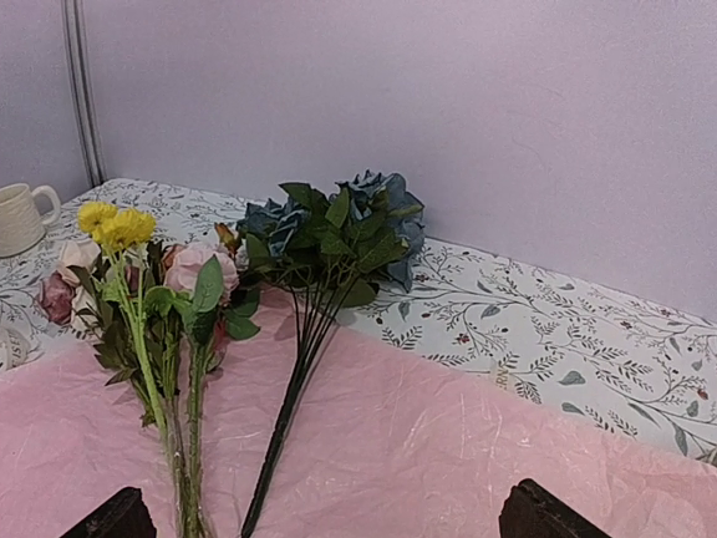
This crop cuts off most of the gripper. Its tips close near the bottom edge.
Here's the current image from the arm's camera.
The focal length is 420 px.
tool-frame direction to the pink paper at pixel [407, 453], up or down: down
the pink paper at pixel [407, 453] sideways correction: right: 0.061 metres
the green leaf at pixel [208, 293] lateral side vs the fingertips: left
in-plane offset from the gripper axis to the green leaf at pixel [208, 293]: left: 0.099 metres / down: 0.064 metres
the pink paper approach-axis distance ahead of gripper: 0.148 metres
